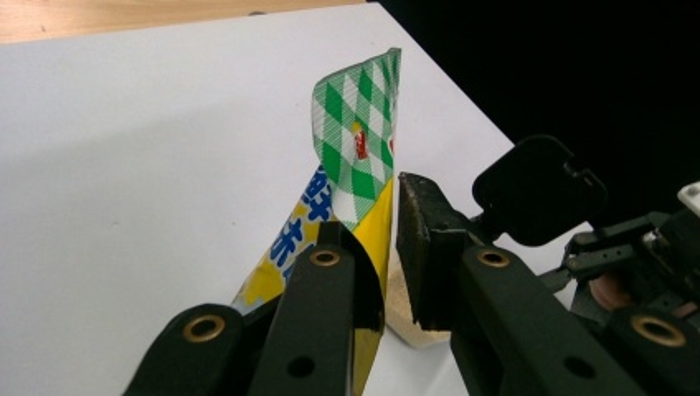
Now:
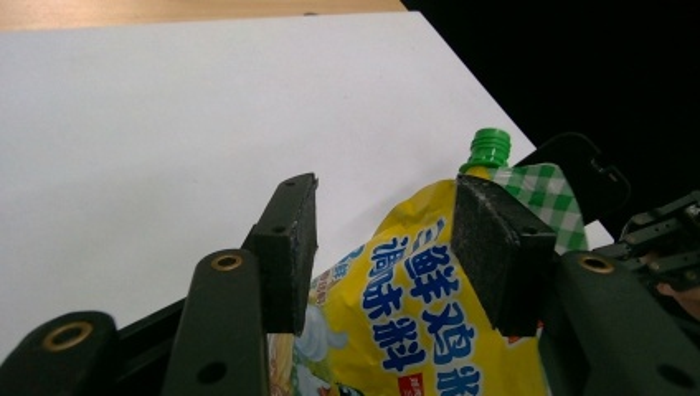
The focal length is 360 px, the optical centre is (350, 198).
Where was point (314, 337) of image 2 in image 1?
out of view
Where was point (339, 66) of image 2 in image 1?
[289, 69]
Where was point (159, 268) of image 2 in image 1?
[66, 333]
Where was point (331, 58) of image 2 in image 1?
[279, 61]
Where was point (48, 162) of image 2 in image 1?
out of view
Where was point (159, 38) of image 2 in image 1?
[68, 53]
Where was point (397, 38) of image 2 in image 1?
[354, 34]
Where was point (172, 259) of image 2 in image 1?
[84, 320]
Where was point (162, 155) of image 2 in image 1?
[72, 193]
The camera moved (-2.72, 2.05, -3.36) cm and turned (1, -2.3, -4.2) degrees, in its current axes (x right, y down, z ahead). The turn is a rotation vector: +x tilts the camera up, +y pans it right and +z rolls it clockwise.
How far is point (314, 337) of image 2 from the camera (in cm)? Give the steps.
Same point in image 1: out of view, so can't triangulate
Depth by eye ≈ 17.6 cm
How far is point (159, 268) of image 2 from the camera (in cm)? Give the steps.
Same point in image 1: (66, 333)
Lens distortion: small
Without the rotation = (66, 333) rotated by (-1, 2.3, 4.2) degrees = (78, 316)
Parallax in x = 78 - 159 = -81 px
Pixels from centre = 78 - 350 = -272 px
Depth = (focal length × move right - pixels from centre × move ahead) / parallax = (360 × (-2.72) - (-272) × (-3.36)) / (-81) = (-979.2 - 913.92) / (-81) = -1893.12 / (-81) = 23.4 cm
